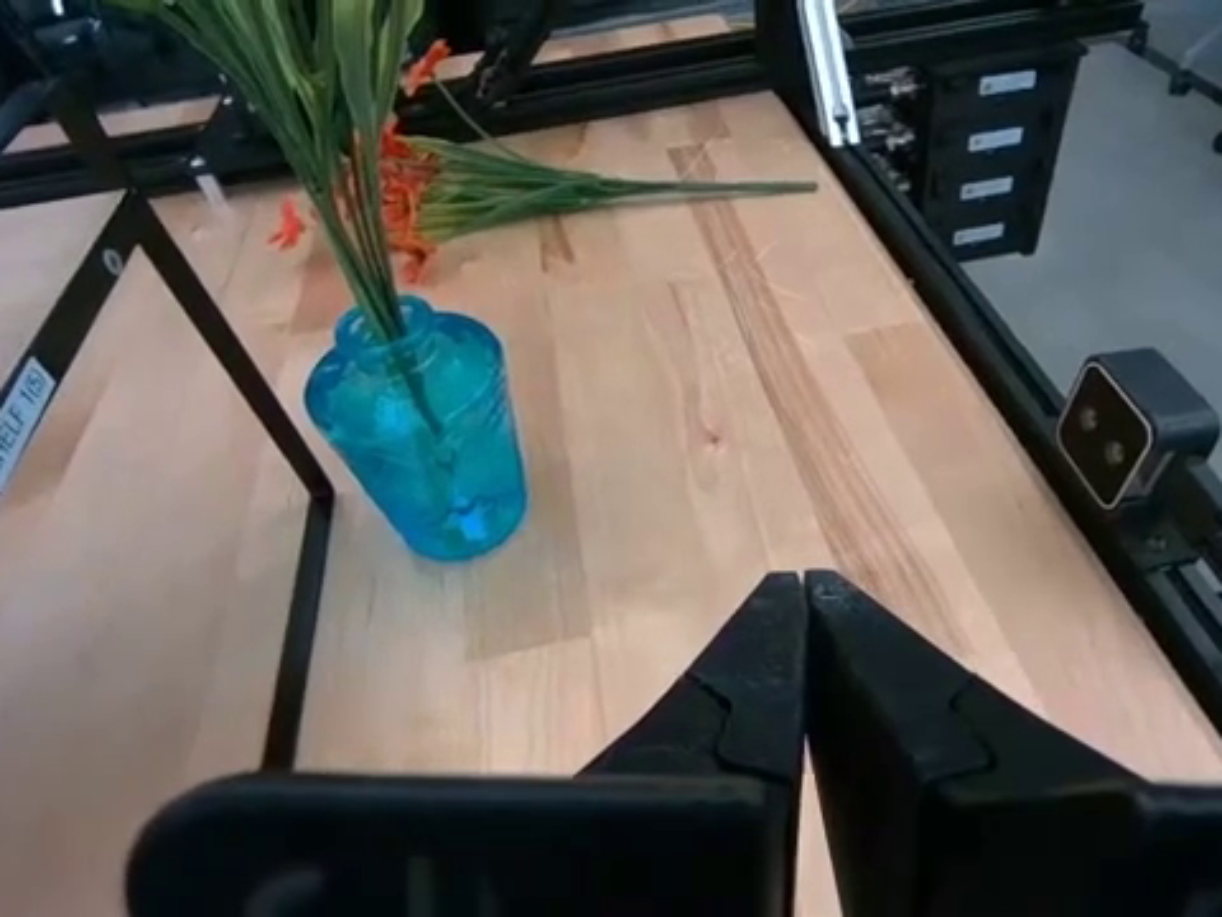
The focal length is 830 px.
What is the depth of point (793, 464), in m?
0.357
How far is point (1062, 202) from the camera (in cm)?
207.9
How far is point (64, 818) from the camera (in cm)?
27.2
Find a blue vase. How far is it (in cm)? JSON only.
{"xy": [406, 396], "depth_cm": 28.1}
